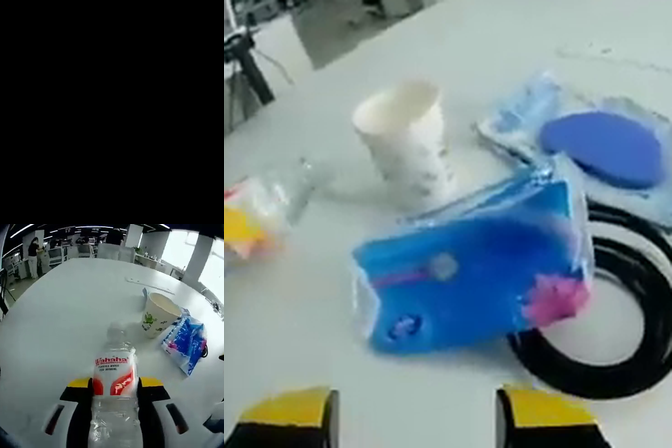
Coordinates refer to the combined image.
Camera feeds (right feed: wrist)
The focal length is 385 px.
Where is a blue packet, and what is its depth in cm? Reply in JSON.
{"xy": [469, 270], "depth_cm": 21.4}
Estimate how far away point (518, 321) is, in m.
0.179
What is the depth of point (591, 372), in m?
0.158
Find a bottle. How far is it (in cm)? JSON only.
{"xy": [286, 195], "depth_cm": 30.9}
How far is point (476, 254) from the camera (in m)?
0.213
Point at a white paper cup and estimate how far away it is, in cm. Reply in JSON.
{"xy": [404, 142], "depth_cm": 25.0}
